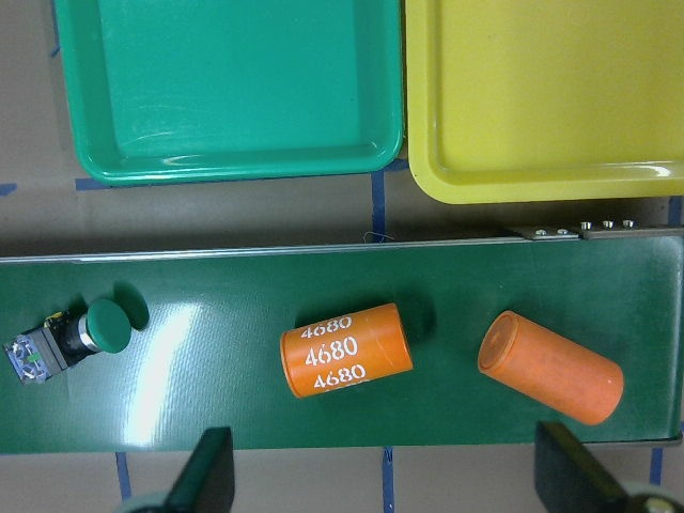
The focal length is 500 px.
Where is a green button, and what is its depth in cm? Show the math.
Position in the image: (108, 325)
Edge pixels: (90, 307), (127, 344)
Span in pixels = √((127 - 90)² + (344 - 307)²) = 52 px
True span ≈ 3.6 cm
Depth = focal length · true span / span in pixels = 500 · 3.6 / 52 = 34.6 cm
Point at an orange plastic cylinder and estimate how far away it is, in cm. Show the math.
Position in the image: (524, 355)
Edge pixels: (536, 400), (567, 338)
Span in pixels = √((567 - 536)² + (400 - 338)²) = 69 px
True span ≈ 4.4 cm
Depth = focal length · true span / span in pixels = 500 · 4.4 / 69 = 31.9 cm
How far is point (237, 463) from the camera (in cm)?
45.2
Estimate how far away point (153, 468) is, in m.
0.457
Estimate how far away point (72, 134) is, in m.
0.405
